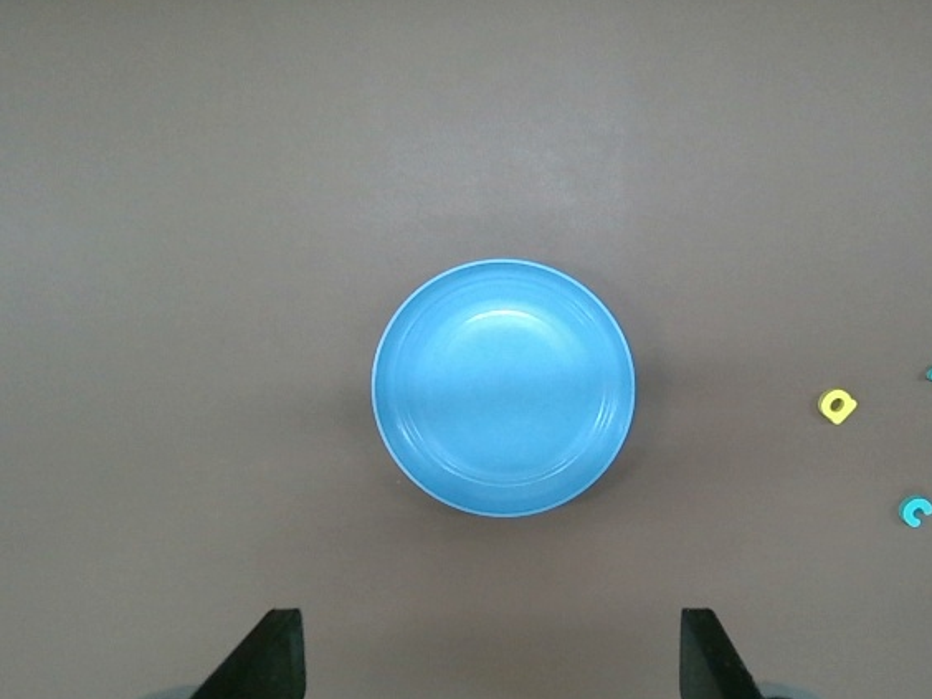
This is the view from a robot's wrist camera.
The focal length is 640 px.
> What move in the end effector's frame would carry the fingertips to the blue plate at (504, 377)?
left 13 mm, up 35 mm, forward 338 mm
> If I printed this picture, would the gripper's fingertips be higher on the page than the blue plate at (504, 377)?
no
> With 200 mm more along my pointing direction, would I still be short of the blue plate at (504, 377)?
yes
